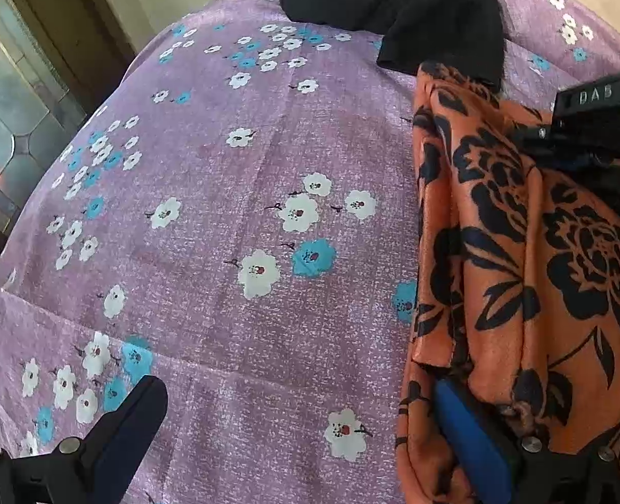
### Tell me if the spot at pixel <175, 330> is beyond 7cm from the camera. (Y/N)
Y.

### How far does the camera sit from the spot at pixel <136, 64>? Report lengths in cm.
39.0cm.

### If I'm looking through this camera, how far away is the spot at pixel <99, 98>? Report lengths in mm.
617mm.

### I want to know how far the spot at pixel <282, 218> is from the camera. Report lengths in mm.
175mm.

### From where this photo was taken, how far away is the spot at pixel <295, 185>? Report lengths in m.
0.187m.

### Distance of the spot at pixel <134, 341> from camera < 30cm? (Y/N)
Y.

